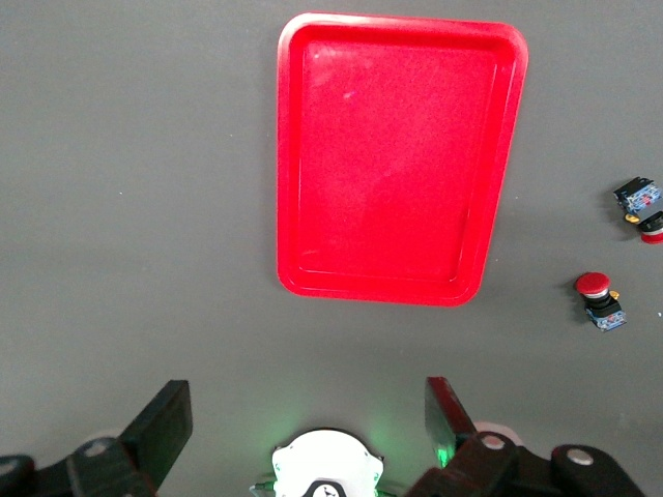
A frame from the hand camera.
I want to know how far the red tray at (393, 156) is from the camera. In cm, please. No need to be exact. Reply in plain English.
From where the picture was taken, the red tray at (393, 156) is about 49 cm away.
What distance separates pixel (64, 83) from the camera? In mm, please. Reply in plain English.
The distance from the camera to pixel (64, 83) is 473 mm.
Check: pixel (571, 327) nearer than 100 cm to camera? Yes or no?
yes
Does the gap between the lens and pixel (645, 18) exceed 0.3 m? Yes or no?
yes
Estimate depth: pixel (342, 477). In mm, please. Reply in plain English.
In this image, the depth of pixel (342, 477) is roughly 606 mm.
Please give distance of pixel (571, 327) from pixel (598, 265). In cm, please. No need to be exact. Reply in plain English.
The straight-line distance between pixel (571, 327) and pixel (598, 265) is 10 cm.
